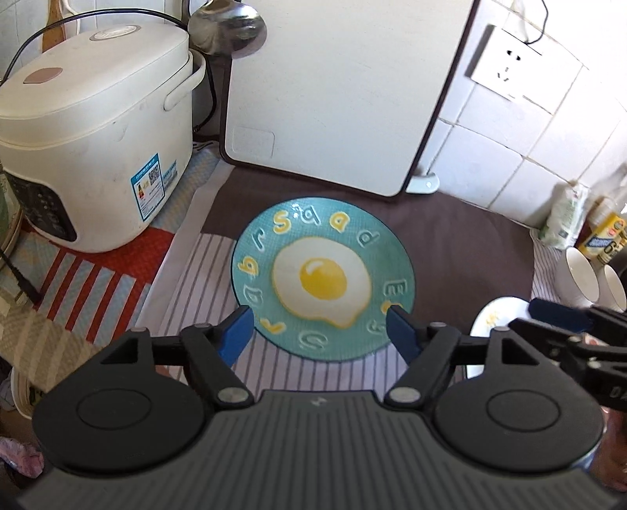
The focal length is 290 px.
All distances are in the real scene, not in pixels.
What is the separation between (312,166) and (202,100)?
0.677 feet

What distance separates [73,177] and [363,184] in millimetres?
365

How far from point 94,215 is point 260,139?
0.243 metres

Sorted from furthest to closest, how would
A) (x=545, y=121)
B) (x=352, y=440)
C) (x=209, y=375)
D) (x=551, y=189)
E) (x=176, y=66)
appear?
(x=551, y=189) > (x=545, y=121) > (x=176, y=66) > (x=209, y=375) > (x=352, y=440)

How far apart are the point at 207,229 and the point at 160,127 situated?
0.136 metres

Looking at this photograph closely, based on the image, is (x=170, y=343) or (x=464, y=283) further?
(x=464, y=283)

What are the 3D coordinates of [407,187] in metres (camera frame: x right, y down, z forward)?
(0.134, -0.082, 0.410)

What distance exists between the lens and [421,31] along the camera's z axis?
0.846 ft

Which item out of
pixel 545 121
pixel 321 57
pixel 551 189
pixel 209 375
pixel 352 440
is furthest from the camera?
pixel 551 189

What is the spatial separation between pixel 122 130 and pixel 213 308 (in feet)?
0.650

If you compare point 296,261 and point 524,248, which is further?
point 524,248

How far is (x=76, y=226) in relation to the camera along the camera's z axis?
0.220 meters

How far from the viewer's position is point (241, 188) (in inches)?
15.24

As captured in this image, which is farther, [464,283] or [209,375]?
[464,283]

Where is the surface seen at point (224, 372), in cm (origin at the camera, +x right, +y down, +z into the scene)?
(-2.5, 3.5, 7.0)

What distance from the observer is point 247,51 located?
29.5 centimetres

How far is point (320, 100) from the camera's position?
340 mm

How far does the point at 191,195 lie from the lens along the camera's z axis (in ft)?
1.202

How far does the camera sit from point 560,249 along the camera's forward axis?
0.465 meters

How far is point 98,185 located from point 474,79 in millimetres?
464

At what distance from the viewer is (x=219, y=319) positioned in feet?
0.930

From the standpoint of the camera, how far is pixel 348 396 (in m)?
0.061

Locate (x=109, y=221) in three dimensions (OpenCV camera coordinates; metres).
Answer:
(-0.212, -0.022, 0.246)
